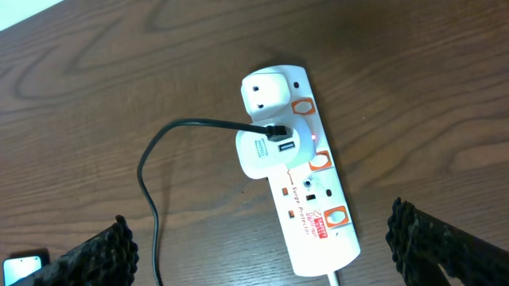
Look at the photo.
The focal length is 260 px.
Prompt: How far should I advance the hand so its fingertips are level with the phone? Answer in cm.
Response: 17.6 cm

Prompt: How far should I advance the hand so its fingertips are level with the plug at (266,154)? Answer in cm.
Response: 13.3 cm

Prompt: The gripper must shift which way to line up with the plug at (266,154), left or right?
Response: right

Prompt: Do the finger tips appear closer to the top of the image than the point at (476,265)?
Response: yes

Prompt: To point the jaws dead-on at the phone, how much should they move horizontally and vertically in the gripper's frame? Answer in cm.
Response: 32.1 cm to the left, 23.2 cm down

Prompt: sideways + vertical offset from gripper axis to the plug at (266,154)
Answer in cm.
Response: 1.2 cm to the right, 3.4 cm down

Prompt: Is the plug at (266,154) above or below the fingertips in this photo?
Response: above

